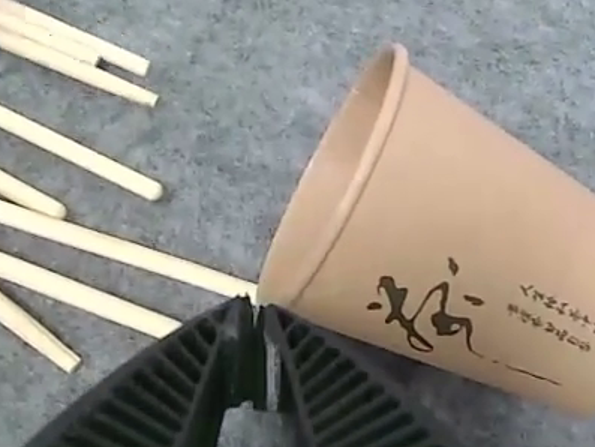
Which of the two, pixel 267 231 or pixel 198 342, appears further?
pixel 267 231

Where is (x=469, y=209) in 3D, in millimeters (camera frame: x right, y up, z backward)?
(32, 3, -128)

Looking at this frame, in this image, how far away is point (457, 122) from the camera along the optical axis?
0.435ft

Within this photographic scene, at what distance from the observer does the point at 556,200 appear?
0.14 meters

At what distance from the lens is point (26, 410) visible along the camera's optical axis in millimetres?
154

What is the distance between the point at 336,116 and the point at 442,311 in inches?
2.36

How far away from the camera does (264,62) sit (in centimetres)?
18.4

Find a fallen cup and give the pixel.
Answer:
[484, 255]

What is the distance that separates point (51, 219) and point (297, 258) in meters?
0.06

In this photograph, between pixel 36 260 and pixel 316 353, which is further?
pixel 36 260

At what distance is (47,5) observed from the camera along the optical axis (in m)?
0.17

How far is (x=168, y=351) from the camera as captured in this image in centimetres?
11.0

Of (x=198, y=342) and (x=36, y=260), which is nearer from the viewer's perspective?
(x=198, y=342)

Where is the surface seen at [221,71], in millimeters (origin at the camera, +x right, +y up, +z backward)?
(-21, 41, -180)

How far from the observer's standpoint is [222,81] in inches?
7.07

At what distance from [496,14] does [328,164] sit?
0.08 m

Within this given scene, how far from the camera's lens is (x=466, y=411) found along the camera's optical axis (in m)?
0.17

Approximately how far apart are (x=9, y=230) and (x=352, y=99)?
0.09m
